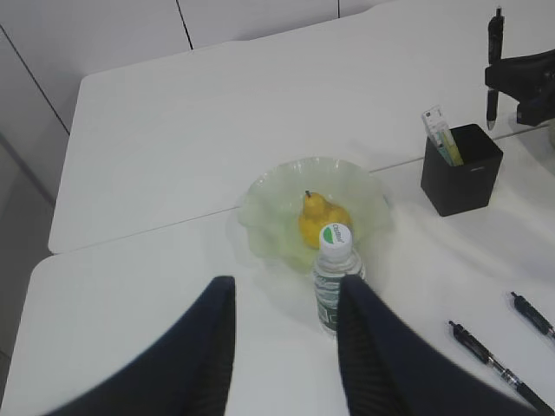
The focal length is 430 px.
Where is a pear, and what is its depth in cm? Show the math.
Location: (321, 212)
Endpoints: (299, 226), (338, 205)
Size in pixels = √((338 − 299)² + (226 − 205)²) = 44 px
Real size ≈ 6.2 cm
Distance from the camera = focal length × real size / size in pixels = 430 × 6.2 / 44 = 60.6 cm
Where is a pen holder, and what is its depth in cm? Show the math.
Location: (457, 190)
Endpoints: (421, 178), (501, 159)
Size in pixels = √((501 − 421)² + (178 − 159)²) = 82 px
Real size ≈ 11.7 cm
Distance from the camera = focal length × real size / size in pixels = 430 × 11.7 / 82 = 61.4 cm
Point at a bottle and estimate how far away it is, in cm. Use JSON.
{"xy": [338, 260], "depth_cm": 41.9}
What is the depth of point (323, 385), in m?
0.491
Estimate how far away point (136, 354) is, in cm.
55.3
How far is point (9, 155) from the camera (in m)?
1.207
